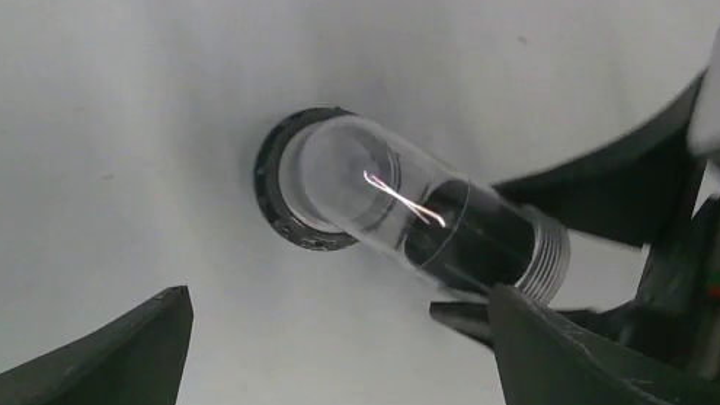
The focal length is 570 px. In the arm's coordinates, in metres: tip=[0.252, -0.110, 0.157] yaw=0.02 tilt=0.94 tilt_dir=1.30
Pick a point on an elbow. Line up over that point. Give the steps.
Elbow: pixel (377, 195)
Spot straight below the gripper: (238, 259)
Error right in the image ≈ 0.043 m
Error up in the image ≈ 0.028 m
Image right, in the arm's axes = (cos(yaw), sin(yaw)) = (cos(0.02), sin(0.02)) = (1.000, 0.020)
Image up, in the arm's axes = (-sin(yaw), cos(yaw)) = (-0.020, 1.000)
Move = error right * image right + error up * image up = 0.043 * (1.000, 0.020) + 0.028 * (-0.020, 1.000) = (0.042, 0.029) m
Goal = tip + move = (0.252, -0.110) + (0.042, 0.029) = (0.294, -0.081) m
Length of the move = sqrt(0.042^2 + 0.029^2) = 0.051 m
Lined up before the move (within 0.02 m)? 0.051 >= 0.02, so no
